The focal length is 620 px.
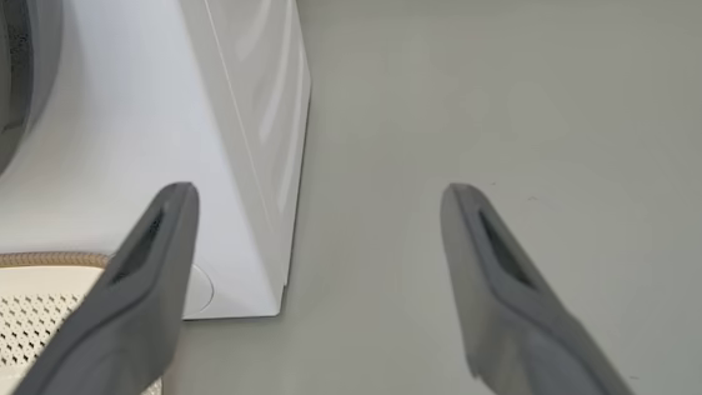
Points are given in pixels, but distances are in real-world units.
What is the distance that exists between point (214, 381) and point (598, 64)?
694 millimetres

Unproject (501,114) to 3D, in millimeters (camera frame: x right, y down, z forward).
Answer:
(204, -114, 851)

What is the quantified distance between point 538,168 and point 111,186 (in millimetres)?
505

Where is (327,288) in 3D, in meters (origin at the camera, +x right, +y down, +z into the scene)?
(-0.026, 0.097, 0.667)

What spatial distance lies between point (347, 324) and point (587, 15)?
27.63 inches

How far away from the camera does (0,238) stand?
1.770ft

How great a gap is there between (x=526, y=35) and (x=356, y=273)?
54.9 cm

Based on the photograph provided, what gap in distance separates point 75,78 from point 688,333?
0.561 metres

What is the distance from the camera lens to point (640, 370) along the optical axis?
1.821 ft

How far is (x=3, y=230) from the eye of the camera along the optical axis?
532 millimetres

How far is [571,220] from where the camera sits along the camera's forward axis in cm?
69.6

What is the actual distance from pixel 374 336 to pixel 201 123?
28.7 cm

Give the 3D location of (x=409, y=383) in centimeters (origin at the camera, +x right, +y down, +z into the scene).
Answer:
(5.1, 16.7, 57.4)

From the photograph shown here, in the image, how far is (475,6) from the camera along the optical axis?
3.608 ft

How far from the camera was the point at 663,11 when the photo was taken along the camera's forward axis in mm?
993

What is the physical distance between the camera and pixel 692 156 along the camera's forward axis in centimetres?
74.3

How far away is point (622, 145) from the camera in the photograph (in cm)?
77.3

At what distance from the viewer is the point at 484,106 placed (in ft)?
2.856
